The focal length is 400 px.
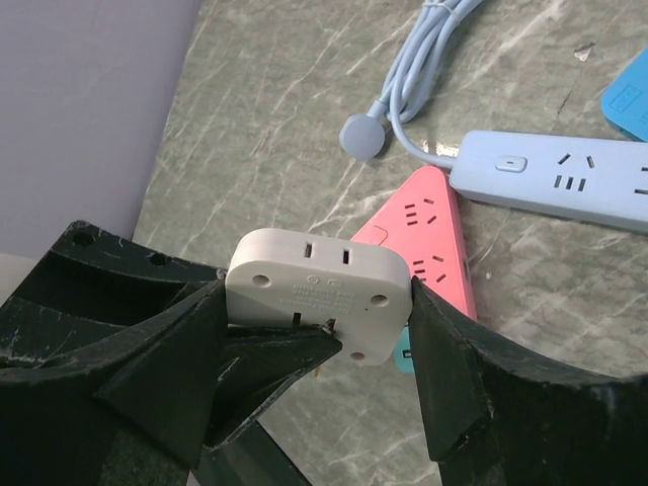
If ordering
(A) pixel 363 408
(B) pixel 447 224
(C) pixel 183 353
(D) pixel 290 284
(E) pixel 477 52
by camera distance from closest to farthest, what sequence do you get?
(C) pixel 183 353
(D) pixel 290 284
(B) pixel 447 224
(E) pixel 477 52
(A) pixel 363 408

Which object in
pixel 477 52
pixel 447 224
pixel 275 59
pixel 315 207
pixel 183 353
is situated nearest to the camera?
pixel 183 353

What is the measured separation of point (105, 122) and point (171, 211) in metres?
0.17

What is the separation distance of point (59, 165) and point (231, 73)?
293 mm

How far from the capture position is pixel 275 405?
41.0 cm

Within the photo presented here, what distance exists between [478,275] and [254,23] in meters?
0.40

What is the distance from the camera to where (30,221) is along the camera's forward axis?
57.1 centimetres

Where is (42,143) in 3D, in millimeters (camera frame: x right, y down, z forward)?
(-397, -134, 540)

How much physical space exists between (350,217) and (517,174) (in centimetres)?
15.5

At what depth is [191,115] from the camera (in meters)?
0.55

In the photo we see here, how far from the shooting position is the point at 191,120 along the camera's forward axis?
0.55m

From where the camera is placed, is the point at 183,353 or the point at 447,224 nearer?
the point at 183,353

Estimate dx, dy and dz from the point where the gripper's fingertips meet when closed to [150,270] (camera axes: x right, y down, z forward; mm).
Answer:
(-71, -6, 18)

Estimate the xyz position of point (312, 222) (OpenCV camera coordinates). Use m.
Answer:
(-0.019, -0.018, 0.396)

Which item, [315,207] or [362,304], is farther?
[315,207]

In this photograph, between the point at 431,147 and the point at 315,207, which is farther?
the point at 315,207

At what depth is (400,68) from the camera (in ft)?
0.99

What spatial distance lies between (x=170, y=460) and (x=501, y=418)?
0.08 m

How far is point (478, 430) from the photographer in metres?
0.07

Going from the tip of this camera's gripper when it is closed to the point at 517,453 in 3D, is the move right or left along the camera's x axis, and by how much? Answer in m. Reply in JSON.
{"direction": "right", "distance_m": 0.035}

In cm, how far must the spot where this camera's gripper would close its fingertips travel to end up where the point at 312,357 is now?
2.6

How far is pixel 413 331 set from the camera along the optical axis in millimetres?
134

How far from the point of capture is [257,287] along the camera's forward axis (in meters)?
0.13

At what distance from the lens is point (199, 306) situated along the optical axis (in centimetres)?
11.5

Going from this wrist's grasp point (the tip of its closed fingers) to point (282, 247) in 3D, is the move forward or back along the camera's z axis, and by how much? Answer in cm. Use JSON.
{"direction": "back", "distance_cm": 1.9}

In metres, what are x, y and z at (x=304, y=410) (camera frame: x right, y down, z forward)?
(-0.026, 0.165, 0.386)

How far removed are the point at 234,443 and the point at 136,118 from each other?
488 millimetres
